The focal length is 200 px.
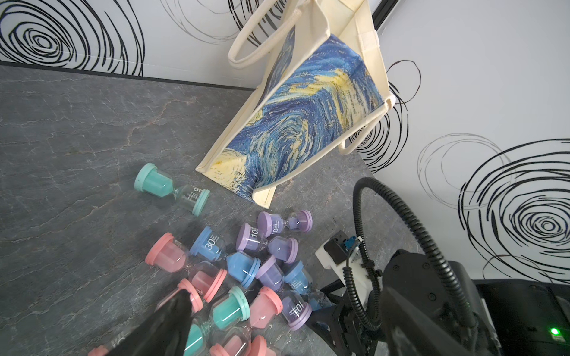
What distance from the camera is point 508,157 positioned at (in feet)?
1.589

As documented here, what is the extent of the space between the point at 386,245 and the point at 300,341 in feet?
1.082

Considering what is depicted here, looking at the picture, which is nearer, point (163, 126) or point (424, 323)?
point (424, 323)

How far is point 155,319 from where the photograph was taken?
0.072 metres

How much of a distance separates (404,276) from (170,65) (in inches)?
23.44

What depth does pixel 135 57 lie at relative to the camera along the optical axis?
1.447 ft

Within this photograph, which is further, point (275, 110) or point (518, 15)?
point (518, 15)

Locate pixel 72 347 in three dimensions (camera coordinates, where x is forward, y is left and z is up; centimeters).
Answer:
(21.1, 22.5, -16.8)

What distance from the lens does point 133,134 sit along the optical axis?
1.198 ft

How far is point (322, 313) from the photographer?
0.297m

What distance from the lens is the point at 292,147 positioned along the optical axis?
1.085 feet

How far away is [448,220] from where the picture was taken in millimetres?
594

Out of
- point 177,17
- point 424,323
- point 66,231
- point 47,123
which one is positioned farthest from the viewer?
point 177,17

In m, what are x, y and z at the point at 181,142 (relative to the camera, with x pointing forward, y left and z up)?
(0.403, 0.206, 0.066)

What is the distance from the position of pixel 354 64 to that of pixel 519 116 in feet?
1.636

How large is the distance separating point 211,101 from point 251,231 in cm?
33.7

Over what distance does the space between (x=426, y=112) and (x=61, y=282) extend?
2.693 feet

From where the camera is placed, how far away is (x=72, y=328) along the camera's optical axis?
217 mm

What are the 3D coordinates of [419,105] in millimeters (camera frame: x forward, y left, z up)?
(608, -402, 202)

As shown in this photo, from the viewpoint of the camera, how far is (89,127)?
0.335 metres

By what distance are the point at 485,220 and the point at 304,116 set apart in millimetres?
582

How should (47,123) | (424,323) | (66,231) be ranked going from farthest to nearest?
(47,123) > (66,231) > (424,323)

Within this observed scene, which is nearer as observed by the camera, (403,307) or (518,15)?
(403,307)
